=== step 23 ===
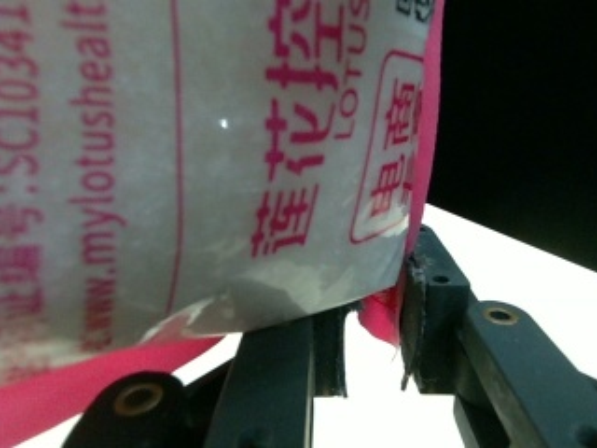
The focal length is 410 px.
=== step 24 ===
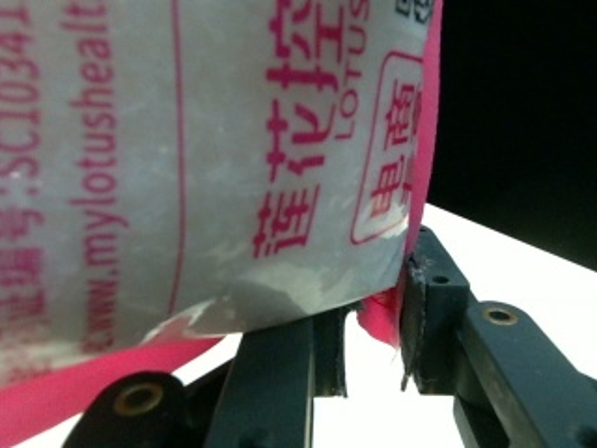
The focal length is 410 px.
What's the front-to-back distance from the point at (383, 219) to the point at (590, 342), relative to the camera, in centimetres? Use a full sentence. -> The difference in camera distance, the point at (590, 342) minus the point at (383, 219), is 15.1 cm.
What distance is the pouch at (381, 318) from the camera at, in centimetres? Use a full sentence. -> In camera coordinates, the pouch at (381, 318) has a depth of 8.9 cm.
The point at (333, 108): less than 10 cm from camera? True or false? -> true
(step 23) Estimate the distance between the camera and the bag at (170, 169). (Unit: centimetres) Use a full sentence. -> The camera sees the bag at (170, 169) at a depth of 4.7 cm.
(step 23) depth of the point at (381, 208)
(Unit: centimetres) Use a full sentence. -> Relative to the camera, the point at (381, 208) sits at a depth of 6.7 cm.
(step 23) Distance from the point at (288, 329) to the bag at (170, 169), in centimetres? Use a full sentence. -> Between the bag at (170, 169) and the point at (288, 329), the distance is 3.5 cm.
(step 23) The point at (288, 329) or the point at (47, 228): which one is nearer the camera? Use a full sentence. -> Between the point at (288, 329) and the point at (47, 228), the one more in the foreground is the point at (47, 228).
